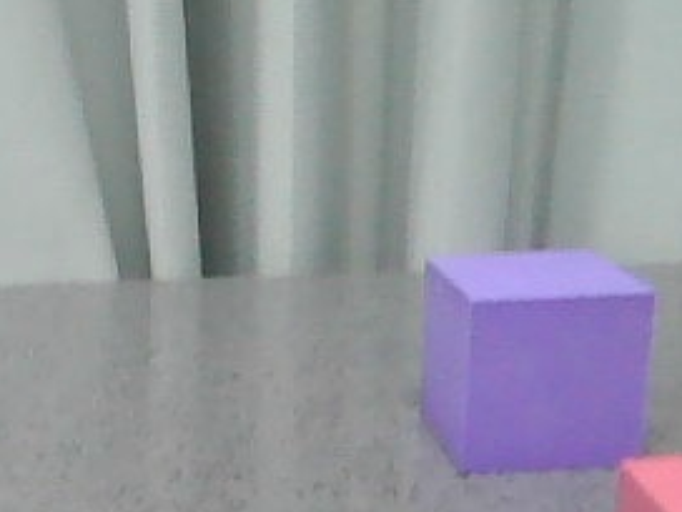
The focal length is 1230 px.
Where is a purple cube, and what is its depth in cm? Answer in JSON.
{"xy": [537, 337], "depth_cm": 39.4}
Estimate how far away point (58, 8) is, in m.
0.61
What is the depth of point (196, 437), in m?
0.44
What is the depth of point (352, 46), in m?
0.65
